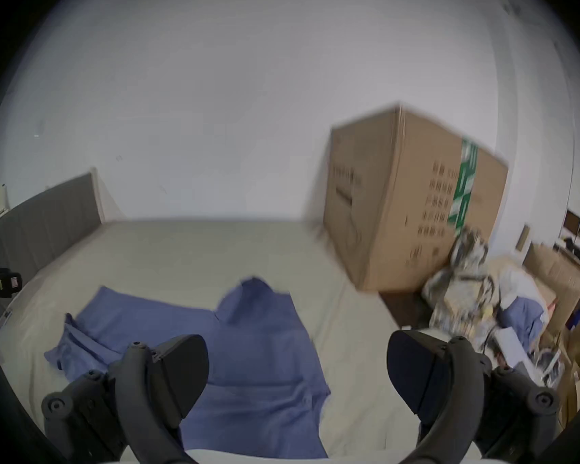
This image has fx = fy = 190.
Is it point x=433, y=219 or point x=221, y=153 that's farther from the camera?
point x=221, y=153
Is it point x=387, y=176 or point x=186, y=210 that's farther from the camera?
point x=186, y=210
Is it point x=212, y=314 or point x=239, y=202 that's farther from the camera?
point x=239, y=202
Say the depth of point x=309, y=77. [millimeters]
764 mm
how far point x=212, y=314 from point x=239, y=202
[millimeters]
669 mm
Could you work out the distance between point x=186, y=210 and point x=387, y=176 (millimeters)?
999 mm
Say how far point x=433, y=219 is from point x=309, y=77. [millimeters]
859 mm
